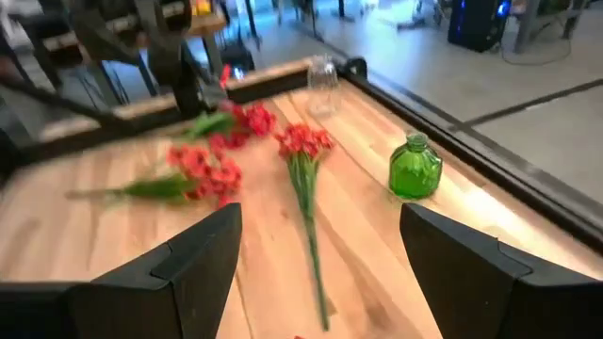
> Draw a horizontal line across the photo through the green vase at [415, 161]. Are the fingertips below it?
Yes.
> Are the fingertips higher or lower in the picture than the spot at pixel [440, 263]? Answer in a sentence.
The fingertips are higher in the picture.
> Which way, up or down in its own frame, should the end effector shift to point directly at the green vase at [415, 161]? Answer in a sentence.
For pointing at the green vase at [415, 161], the required vertical shift in the gripper's own frame is down.
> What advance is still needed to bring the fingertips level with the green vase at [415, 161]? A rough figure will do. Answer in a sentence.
Along the tool axis, the green vase at [415, 161] sits beyond the tool tip by 234 mm.
